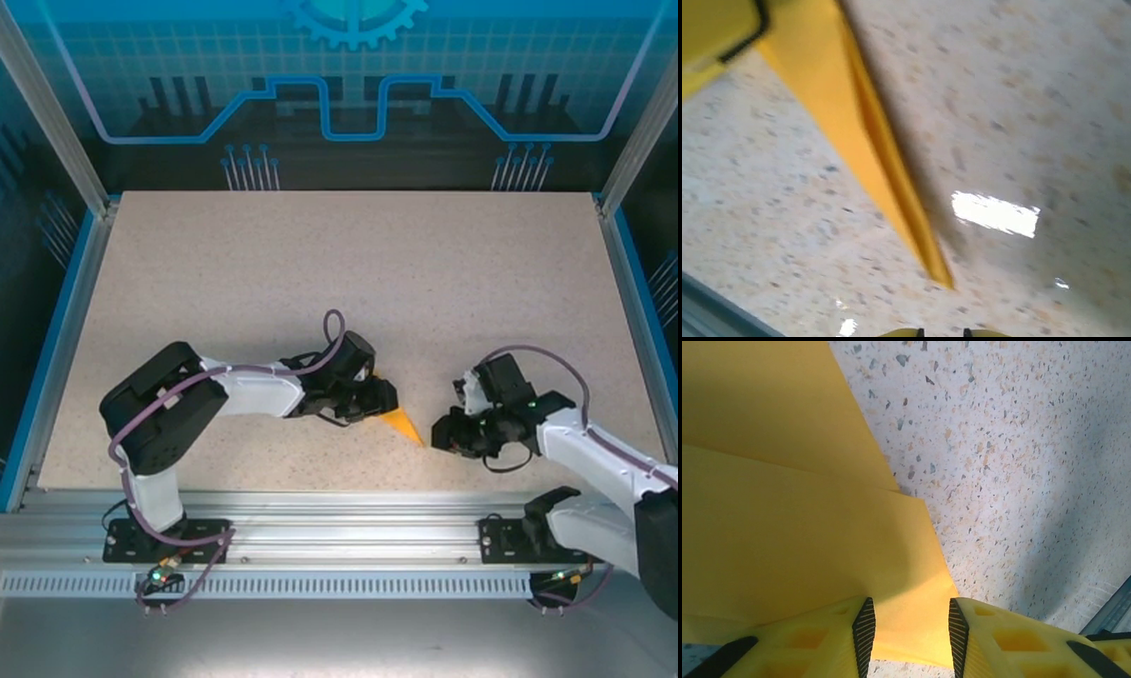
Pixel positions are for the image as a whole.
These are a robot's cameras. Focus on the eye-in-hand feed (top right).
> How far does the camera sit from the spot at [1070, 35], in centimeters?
8.3
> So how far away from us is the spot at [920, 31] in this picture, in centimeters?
10.6
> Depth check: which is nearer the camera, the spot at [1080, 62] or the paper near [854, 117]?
spot at [1080, 62]
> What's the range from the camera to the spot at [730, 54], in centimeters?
14.3
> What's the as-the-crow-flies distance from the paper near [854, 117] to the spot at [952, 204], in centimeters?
3.9
